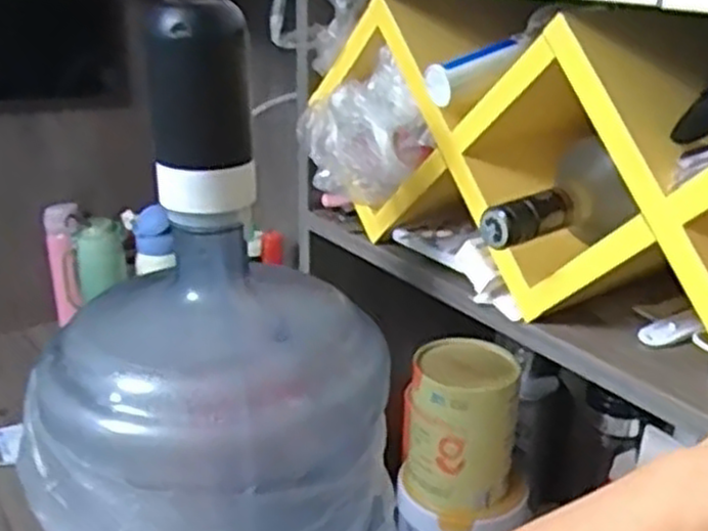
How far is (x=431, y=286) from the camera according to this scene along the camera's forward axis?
65.1 cm

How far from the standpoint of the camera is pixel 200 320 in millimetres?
549

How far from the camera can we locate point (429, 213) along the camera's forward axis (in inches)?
26.09

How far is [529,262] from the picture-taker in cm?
56.8

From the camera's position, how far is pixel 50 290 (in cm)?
134.9

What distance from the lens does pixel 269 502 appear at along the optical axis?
0.53 meters

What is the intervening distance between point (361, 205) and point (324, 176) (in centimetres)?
4.1

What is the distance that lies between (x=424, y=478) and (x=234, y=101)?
0.42 metres

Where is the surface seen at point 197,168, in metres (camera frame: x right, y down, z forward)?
(-0.100, -0.062, 0.520)

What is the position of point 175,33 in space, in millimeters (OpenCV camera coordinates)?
(-107, -139, 489)

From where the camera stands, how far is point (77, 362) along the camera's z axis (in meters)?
0.54

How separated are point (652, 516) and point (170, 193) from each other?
1.170 ft

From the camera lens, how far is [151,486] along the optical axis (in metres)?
0.50

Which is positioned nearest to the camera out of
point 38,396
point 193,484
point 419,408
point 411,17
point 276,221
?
point 193,484

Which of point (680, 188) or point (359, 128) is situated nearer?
point (680, 188)

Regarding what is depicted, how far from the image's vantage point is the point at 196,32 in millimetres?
497

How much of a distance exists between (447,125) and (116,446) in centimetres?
31.9

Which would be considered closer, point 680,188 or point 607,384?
point 680,188

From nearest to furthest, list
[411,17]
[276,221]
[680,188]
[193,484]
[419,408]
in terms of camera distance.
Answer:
[680,188]
[193,484]
[411,17]
[419,408]
[276,221]

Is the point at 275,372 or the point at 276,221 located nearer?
the point at 275,372

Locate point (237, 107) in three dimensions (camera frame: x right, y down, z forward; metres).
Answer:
(-0.072, -0.097, 0.502)

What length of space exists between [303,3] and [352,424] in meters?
0.38

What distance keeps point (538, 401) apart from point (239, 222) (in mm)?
502
